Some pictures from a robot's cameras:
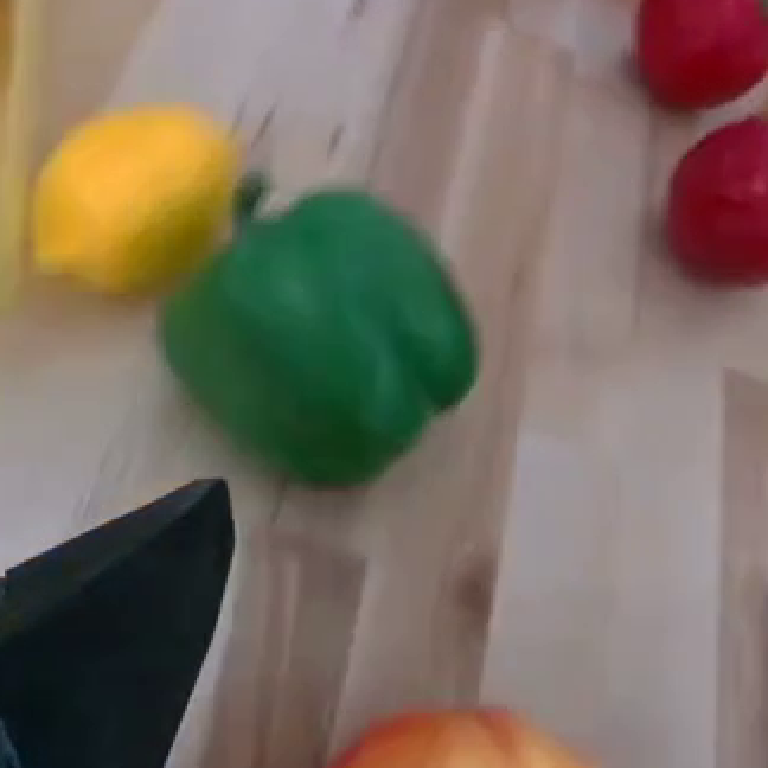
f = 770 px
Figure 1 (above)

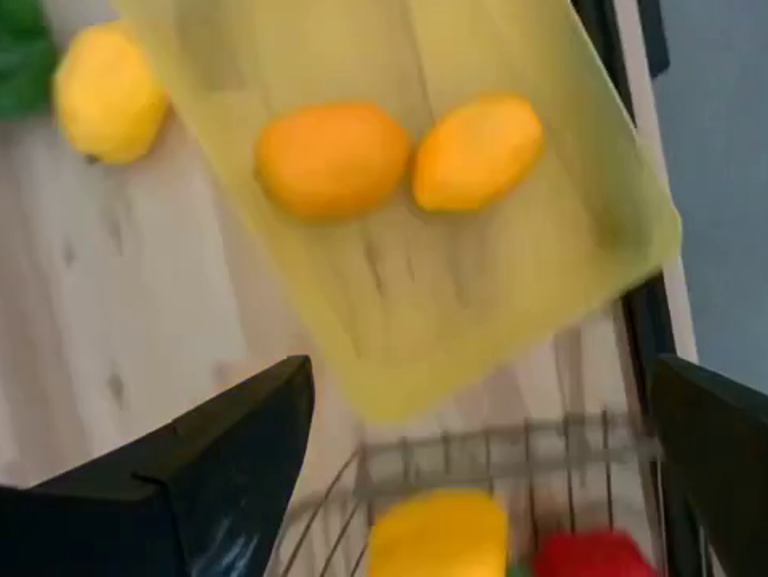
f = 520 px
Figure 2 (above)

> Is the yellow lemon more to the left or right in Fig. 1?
Left
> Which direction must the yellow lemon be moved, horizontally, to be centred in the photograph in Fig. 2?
Right
